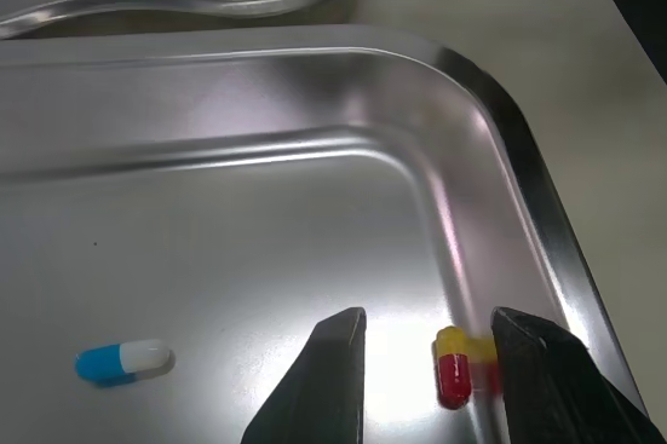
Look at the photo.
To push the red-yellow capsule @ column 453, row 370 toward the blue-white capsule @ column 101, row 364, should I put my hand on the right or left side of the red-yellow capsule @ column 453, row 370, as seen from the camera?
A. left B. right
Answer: B
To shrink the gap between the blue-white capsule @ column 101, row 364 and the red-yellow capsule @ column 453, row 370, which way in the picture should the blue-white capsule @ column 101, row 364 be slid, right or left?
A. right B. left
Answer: A
